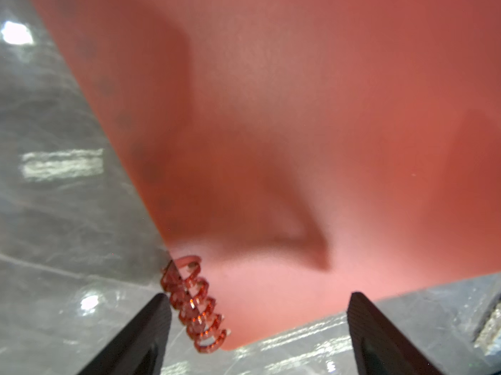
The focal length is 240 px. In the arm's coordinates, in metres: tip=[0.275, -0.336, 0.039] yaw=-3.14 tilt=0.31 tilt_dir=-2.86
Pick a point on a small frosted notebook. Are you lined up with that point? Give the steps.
Small frosted notebook: at (355, 120)
Spot straight below the gripper: (250, 273)
Offset right in the image ~ 0.040 m
Offset up in the image ~ 0.065 m
Image right, in the arm's axes = (cos(yaw), sin(yaw)) = (cos(-3.14), sin(-3.14)) = (-1.000, -0.002)
Image up, in the arm's axes = (-sin(yaw), cos(yaw)) = (0.002, -1.000)
Move = offset right * image right + offset up * image up = 0.040 * (-1.000, -0.002) + 0.065 * (0.002, -1.000) = (-0.040, -0.065) m
Goal = tip + move = (0.275, -0.336) + (-0.040, -0.065) = (0.235, -0.401) m
Distance to move = sqrt((-0.040)**2 + (-0.065)**2) = 0.076 m
Lined up (within 0.02 m)? 0.076 >= 0.02, so no
